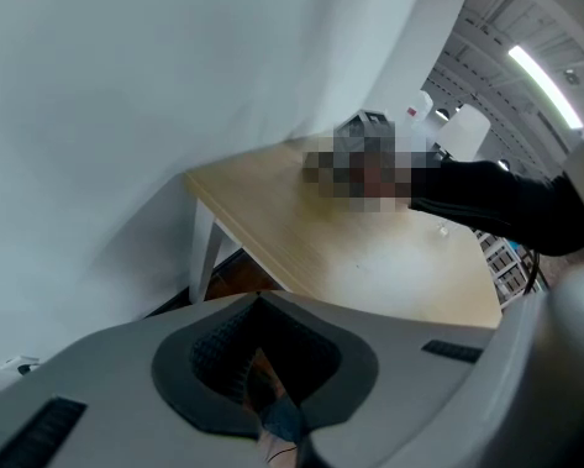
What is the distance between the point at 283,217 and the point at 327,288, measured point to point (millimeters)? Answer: 124 mm
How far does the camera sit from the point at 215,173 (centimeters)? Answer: 28.3 cm
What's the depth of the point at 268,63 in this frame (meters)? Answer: 0.232 m
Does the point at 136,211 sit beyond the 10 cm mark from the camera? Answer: Yes
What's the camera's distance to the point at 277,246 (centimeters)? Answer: 25.7 cm
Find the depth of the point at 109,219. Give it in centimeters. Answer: 19.5 cm
